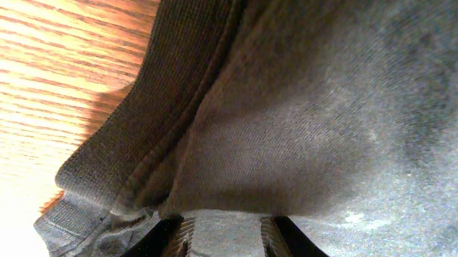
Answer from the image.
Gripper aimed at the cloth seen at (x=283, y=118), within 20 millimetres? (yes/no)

No

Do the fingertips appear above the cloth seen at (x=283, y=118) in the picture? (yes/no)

No

